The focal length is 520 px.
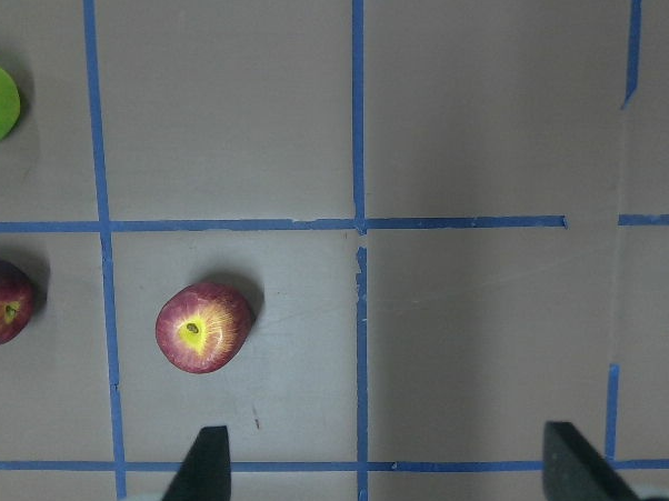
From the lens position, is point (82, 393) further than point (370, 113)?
Yes

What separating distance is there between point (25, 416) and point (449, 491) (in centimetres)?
42.6

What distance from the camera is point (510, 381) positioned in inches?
19.32

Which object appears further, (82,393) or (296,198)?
(82,393)

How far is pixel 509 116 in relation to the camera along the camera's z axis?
1.510 feet

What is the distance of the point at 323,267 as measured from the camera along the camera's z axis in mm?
484

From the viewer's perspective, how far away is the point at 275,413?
504 mm

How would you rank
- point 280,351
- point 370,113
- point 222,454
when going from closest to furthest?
point 222,454 < point 370,113 < point 280,351

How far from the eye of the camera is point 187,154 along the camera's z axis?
1.560 feet

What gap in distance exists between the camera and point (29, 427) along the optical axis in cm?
51.4

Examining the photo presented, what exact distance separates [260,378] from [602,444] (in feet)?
1.109

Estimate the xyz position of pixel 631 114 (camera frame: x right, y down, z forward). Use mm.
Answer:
(266, -121, 456)

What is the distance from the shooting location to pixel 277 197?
47.7 cm

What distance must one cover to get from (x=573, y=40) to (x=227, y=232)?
0.356m

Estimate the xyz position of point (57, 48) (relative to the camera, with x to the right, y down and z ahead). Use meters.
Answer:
(-0.250, -0.183, 0.468)

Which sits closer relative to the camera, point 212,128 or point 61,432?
point 212,128

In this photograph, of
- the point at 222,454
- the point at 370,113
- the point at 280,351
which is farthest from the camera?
the point at 280,351

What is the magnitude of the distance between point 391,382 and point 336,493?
127mm

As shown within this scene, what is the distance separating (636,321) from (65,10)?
0.596m

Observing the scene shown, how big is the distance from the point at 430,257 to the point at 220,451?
36.6cm

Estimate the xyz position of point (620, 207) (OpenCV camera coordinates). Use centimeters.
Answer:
(26.1, -4.0, 46.6)

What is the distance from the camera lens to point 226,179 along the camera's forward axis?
477 mm

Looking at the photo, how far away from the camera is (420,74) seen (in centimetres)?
45.9
